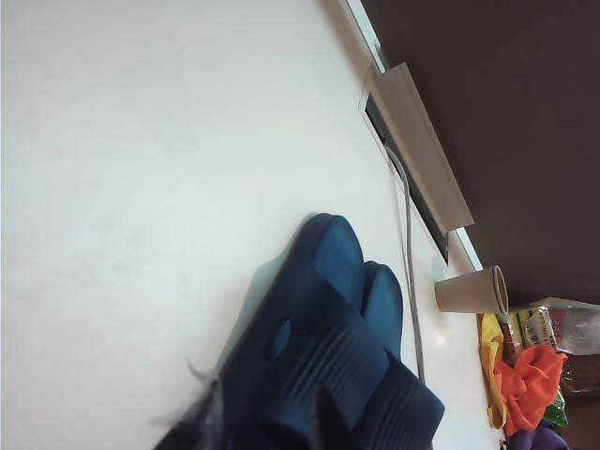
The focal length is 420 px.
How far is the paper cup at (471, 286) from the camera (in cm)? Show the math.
True size ≈ 6.4 cm
Endpoints: (471, 273), (471, 312)
Apparent size = 312 − 273 = 39 px
Distance = focal length × true size ÷ apparent size = 420 × 6.4 ÷ 39 = 68.9 cm
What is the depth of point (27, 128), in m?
0.211
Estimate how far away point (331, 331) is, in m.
0.293
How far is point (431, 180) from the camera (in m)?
0.790
